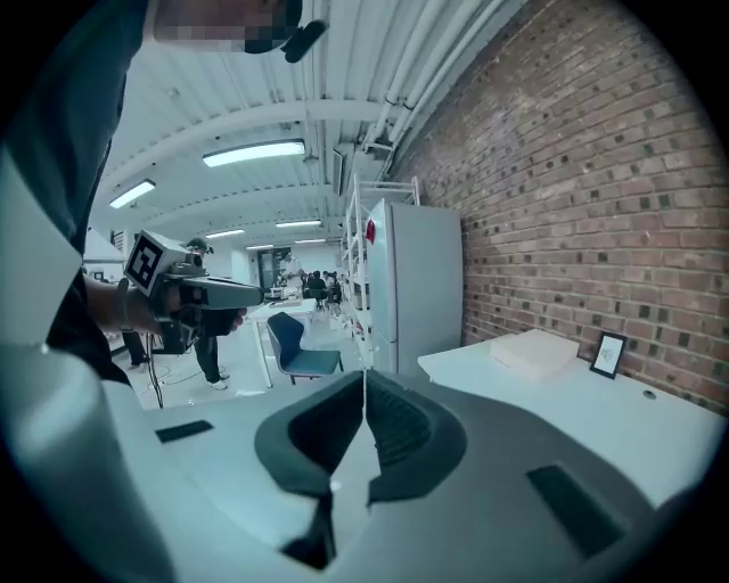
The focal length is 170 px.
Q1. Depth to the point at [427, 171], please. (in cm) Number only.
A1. 135.5

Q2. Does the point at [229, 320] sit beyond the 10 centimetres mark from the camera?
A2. Yes.

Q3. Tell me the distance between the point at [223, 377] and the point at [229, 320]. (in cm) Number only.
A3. 222.7

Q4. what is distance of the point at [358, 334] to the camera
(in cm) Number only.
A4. 246.5

